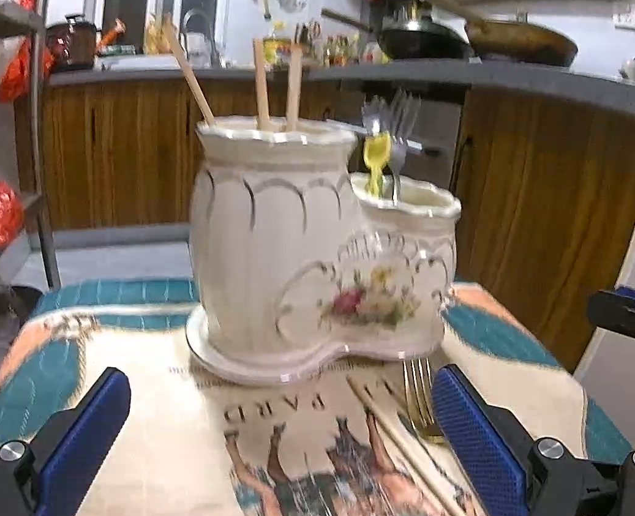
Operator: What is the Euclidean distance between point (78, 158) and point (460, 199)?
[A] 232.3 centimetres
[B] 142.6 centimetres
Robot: [B]
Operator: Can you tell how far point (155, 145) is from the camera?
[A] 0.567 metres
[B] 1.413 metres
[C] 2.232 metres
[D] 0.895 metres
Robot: [B]
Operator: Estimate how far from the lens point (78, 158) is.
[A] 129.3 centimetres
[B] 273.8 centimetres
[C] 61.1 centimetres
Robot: [A]
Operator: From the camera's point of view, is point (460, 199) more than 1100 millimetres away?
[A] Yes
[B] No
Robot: [B]
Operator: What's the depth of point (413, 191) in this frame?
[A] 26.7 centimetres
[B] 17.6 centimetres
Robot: [A]
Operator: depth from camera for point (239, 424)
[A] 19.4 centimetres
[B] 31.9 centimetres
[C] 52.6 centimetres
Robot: [A]
